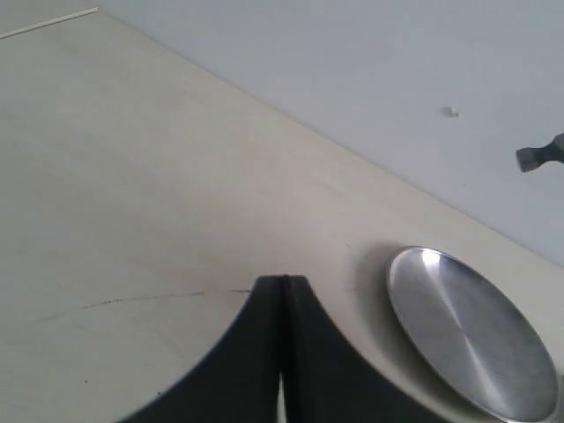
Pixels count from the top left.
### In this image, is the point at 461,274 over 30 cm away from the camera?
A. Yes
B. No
A

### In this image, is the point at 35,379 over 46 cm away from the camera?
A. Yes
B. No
B

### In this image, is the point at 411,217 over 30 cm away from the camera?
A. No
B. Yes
B

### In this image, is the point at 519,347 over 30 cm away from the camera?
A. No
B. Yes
B

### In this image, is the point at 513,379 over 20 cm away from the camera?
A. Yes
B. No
A

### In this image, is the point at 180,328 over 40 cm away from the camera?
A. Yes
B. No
B

